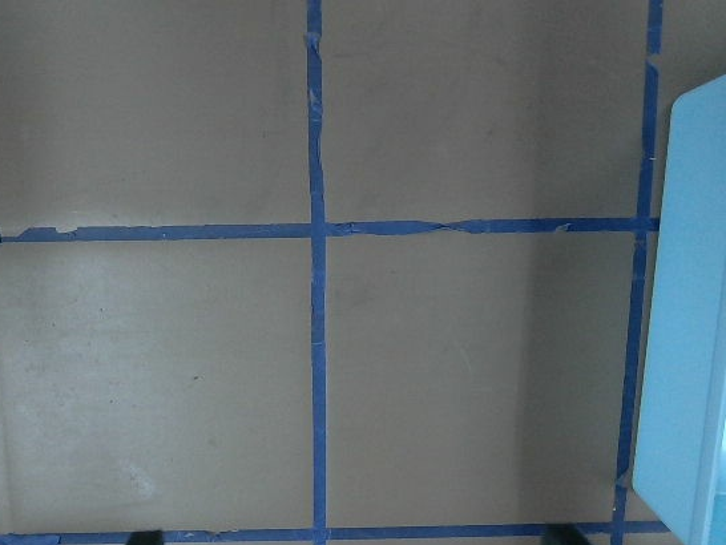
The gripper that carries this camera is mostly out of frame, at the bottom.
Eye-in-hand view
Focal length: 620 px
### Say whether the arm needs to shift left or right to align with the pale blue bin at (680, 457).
Right

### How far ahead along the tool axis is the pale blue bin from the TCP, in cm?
25.6 cm

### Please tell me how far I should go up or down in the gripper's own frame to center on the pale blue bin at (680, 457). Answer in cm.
Down: 6.6 cm

